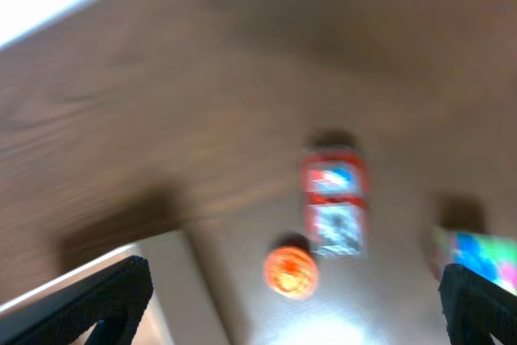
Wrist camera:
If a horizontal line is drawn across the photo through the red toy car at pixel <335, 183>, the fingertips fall below it.
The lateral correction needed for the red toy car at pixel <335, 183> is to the right.
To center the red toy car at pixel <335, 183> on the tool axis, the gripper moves 3.8 cm to the right and 6.0 cm down.
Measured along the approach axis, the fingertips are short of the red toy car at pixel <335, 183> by 18.8 cm.
